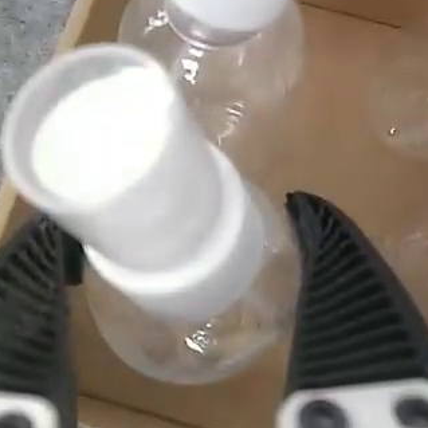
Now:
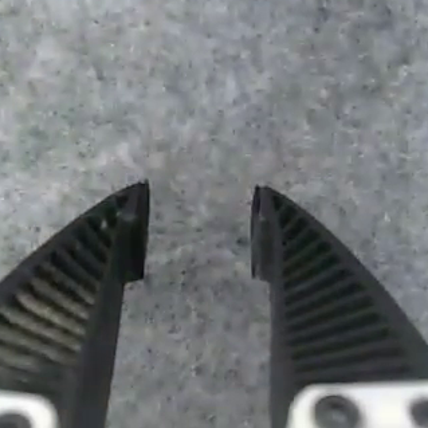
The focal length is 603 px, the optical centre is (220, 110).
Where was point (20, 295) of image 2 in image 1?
on the gripper
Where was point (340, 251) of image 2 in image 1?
on the gripper
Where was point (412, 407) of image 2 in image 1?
on the gripper
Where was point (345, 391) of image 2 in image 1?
on the gripper
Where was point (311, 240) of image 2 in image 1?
on the gripper
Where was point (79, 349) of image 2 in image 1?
on the gripper
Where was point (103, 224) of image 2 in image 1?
on the gripper
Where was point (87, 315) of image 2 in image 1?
on the gripper
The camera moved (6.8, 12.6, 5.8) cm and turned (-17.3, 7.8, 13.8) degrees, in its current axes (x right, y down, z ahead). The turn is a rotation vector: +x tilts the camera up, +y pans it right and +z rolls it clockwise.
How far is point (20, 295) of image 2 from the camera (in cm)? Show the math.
In image 1: it moves with the camera, so can't triangulate
Depth by eye: about 9.4 cm
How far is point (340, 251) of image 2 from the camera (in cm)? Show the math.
In image 1: it moves with the camera, so can't triangulate
Depth by eye: about 10.8 cm
